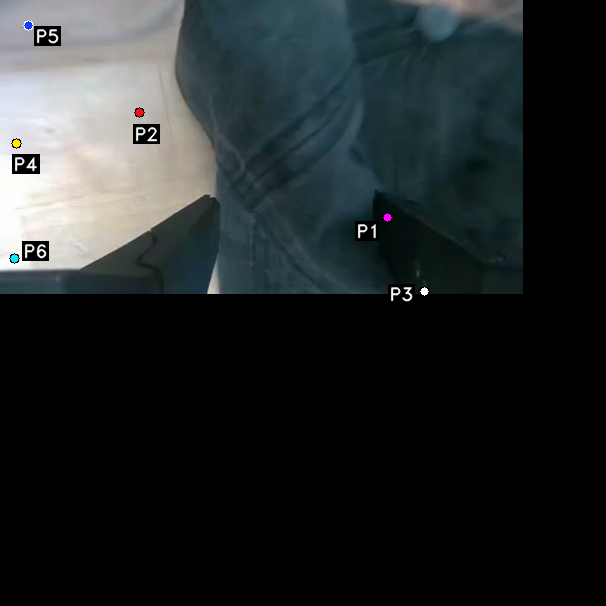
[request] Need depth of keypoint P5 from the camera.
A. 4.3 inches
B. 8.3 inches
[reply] A
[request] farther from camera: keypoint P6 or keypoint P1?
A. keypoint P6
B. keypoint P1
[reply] A
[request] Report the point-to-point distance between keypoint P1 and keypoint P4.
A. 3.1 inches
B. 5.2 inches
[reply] B
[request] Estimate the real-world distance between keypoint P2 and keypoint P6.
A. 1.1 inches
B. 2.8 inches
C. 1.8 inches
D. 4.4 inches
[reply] B
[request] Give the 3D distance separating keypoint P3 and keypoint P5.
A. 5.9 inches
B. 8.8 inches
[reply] A
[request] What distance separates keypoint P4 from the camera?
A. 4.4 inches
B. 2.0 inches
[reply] A
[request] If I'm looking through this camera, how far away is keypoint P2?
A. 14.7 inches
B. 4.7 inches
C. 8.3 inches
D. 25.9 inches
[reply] B
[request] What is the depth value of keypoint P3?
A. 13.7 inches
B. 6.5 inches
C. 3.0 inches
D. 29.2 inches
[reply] C
